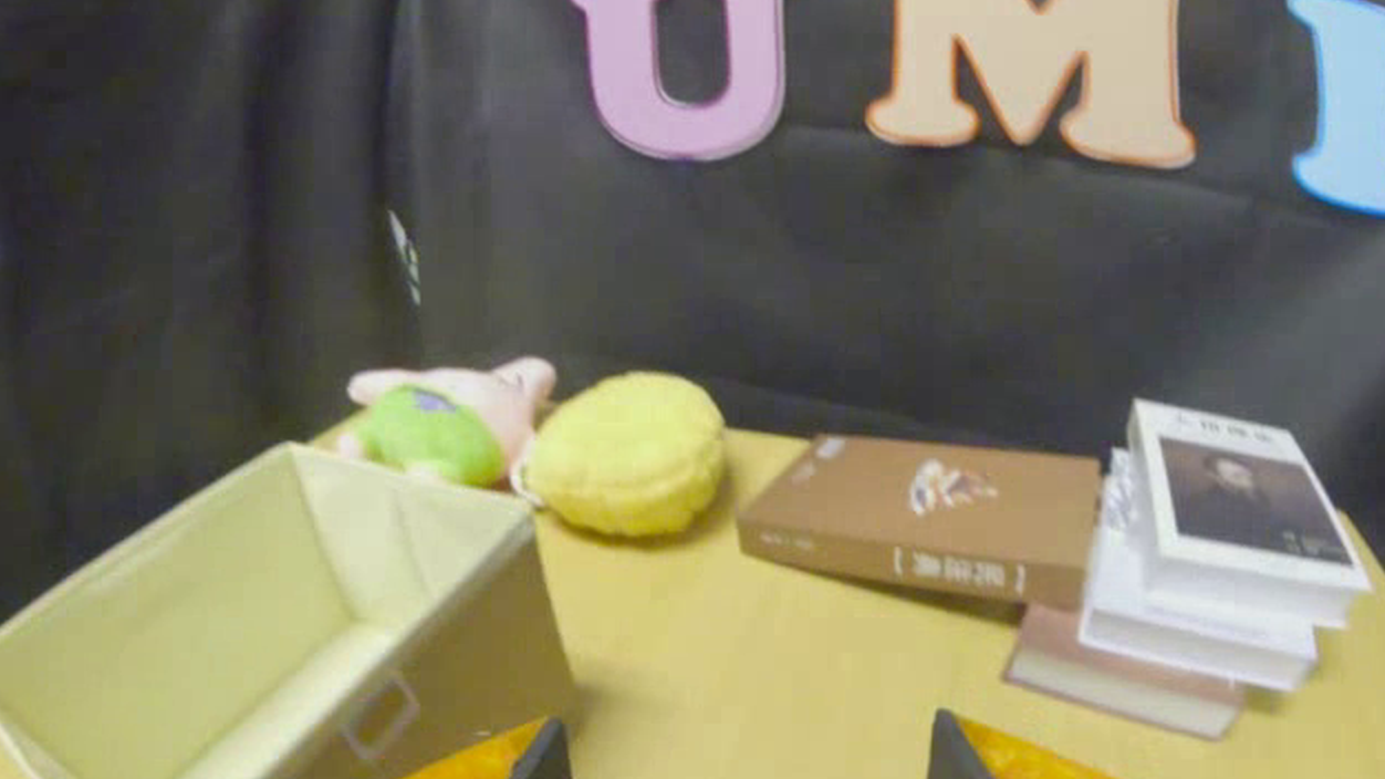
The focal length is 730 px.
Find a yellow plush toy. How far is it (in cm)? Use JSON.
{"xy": [625, 459], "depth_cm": 53.8}
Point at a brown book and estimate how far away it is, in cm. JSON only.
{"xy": [950, 518], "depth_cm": 51.0}
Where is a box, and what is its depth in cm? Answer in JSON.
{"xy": [310, 636], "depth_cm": 42.3}
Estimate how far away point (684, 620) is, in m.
0.49
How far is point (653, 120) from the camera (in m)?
0.83
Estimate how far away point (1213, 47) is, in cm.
54.5
